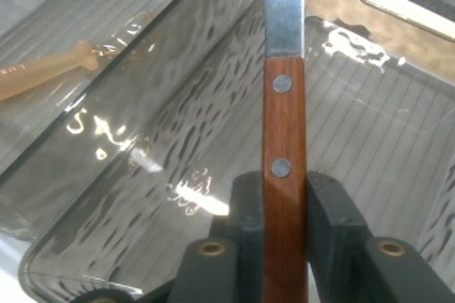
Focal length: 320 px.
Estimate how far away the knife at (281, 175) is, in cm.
8.2
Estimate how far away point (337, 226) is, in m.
0.068
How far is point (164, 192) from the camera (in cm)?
19.1
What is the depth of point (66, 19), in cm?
24.8
